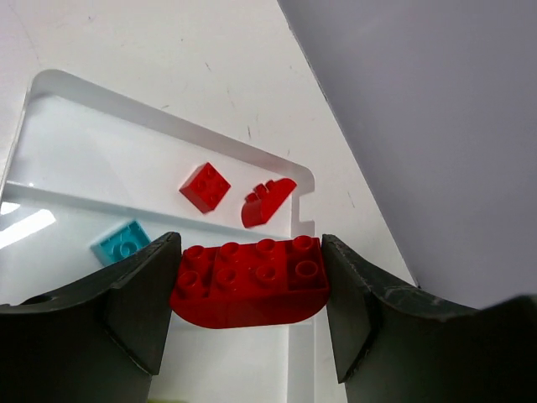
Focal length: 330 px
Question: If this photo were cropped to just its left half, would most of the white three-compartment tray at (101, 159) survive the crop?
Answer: yes

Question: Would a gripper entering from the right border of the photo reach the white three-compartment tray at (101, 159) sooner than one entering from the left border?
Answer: no

